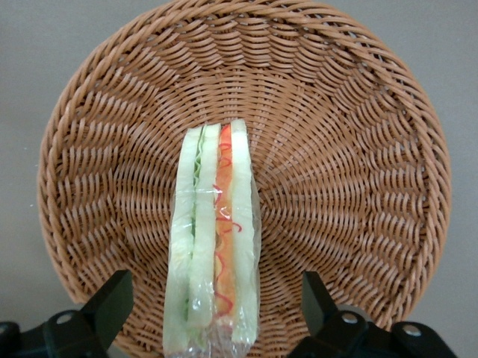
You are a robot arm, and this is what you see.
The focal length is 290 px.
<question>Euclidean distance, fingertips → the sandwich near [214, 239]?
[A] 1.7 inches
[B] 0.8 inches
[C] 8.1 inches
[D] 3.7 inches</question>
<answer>[B]</answer>
